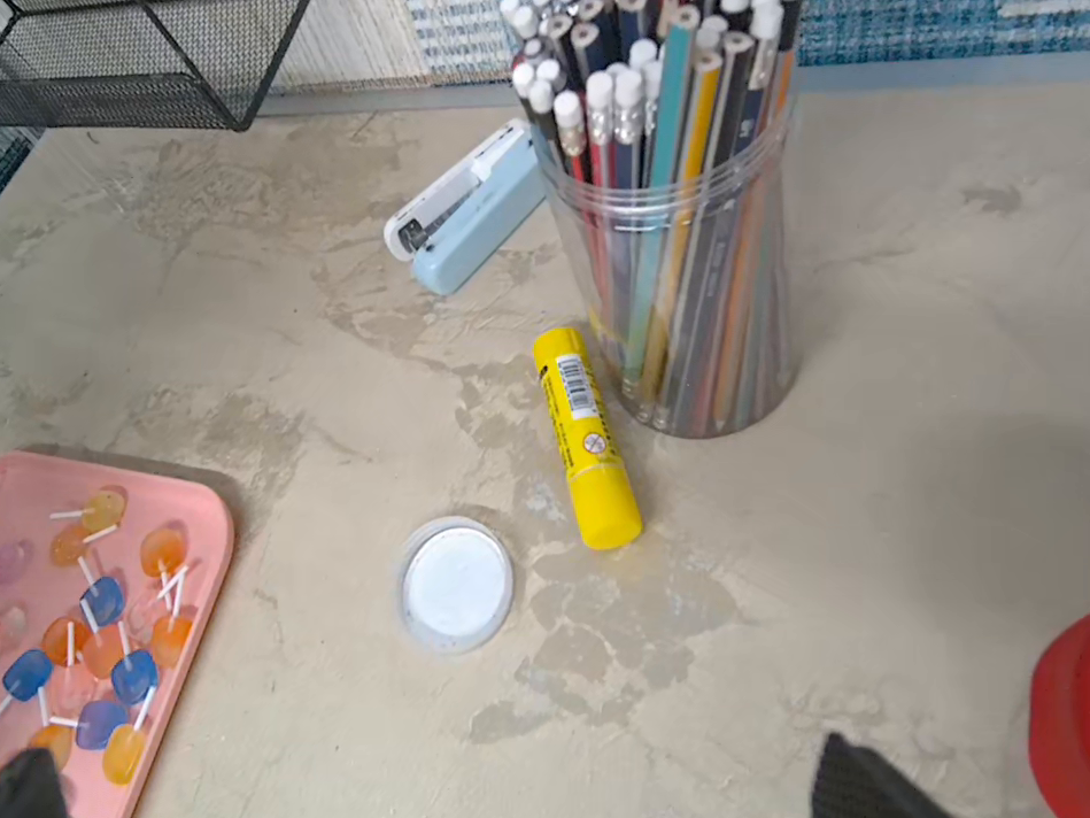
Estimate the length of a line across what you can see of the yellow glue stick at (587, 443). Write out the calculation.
Physical size: about 9.9 cm
Edge pixels: (555, 330), (617, 547)
Apparent size = sqrt((617 - 555)^2 + (547 - 330)^2) = 226 px
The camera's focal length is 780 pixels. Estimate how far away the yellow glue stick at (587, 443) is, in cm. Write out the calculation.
Depth = focal length * physical size / apparent size = 780 * 9.9 / 226 = 34.2 cm
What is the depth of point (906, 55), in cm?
43.1
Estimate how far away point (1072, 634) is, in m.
0.190
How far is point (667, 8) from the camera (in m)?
0.210
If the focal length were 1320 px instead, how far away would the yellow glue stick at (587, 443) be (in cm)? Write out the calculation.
Depth = focal length * physical size / apparent size = 1320 * 9.9 / 226 = 57.8 cm
